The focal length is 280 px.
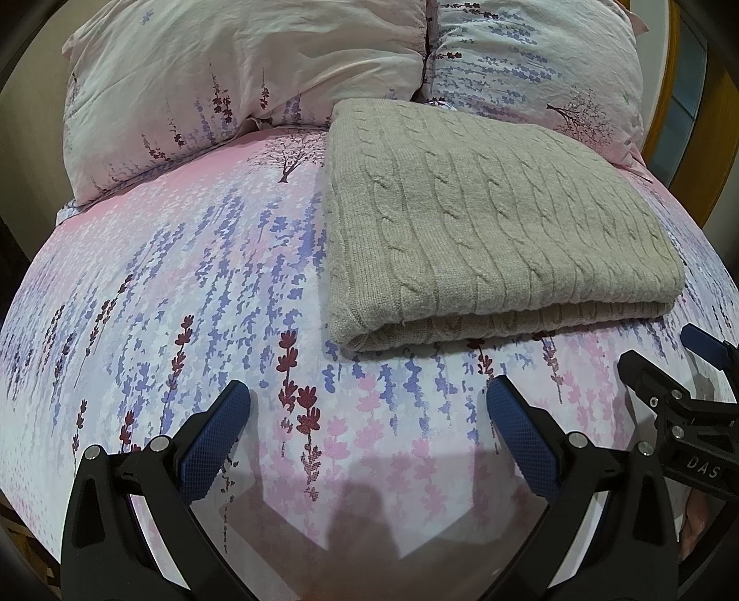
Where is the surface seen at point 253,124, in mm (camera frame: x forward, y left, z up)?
(266, 133, 205)

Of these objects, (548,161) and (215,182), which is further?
(215,182)

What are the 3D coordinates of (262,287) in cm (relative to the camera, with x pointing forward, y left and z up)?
(14.4, 5.6, 0.7)

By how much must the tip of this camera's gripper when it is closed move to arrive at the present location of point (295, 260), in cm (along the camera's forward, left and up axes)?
(2.3, 4.0, 5.7)

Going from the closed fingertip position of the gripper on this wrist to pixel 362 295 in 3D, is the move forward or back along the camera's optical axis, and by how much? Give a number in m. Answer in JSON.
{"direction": "back", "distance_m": 0.030}

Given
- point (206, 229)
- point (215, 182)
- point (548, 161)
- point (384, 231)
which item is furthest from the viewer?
point (215, 182)

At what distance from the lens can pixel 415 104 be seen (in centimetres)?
17.0

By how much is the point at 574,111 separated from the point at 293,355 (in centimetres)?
42.9

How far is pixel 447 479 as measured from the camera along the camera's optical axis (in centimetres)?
8.7

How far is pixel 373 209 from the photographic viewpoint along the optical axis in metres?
0.117

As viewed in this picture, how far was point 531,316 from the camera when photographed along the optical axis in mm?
116

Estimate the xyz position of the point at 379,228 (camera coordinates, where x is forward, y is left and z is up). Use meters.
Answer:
(0.113, -0.004, 0.029)

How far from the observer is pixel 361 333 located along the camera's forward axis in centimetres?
10.4

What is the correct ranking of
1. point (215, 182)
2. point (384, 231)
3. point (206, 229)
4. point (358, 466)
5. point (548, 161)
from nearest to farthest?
point (358, 466), point (384, 231), point (548, 161), point (206, 229), point (215, 182)

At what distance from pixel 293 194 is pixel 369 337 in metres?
0.136

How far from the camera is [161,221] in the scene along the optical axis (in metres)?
0.194

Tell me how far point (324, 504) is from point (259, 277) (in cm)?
11.6

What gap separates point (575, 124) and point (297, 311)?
0.416 meters

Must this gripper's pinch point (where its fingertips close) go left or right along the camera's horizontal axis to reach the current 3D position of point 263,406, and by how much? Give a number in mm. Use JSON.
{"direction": "left", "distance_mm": 42}

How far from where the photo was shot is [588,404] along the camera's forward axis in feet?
0.332

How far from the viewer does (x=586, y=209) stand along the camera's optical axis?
0.416 ft

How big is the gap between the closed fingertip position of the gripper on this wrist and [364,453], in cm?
4.2

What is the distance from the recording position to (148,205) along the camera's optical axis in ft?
0.705

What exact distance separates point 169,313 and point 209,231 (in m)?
0.071

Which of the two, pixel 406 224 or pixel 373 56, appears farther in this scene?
pixel 373 56

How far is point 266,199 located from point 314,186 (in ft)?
0.124

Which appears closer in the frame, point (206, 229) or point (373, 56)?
point (206, 229)
